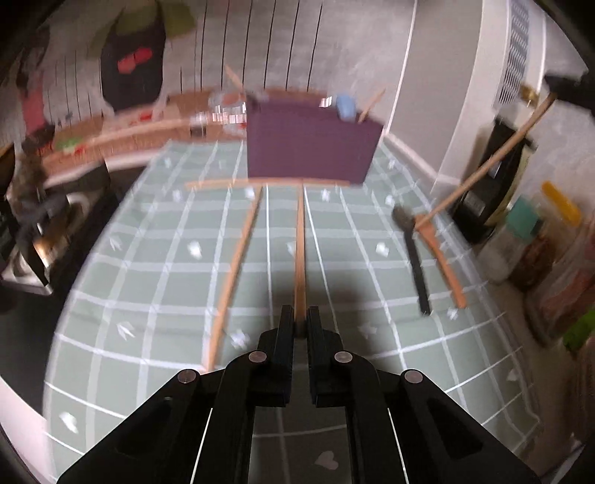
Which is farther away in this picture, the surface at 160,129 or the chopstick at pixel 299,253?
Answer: The surface at 160,129.
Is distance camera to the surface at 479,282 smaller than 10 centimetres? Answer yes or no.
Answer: No.
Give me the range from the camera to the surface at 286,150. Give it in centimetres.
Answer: 27.6 centimetres.
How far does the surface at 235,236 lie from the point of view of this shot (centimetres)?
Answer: 23.0 centimetres.
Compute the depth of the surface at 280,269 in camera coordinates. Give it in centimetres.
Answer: 20.9 centimetres.
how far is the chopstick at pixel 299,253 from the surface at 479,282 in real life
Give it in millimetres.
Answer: 222 millimetres.
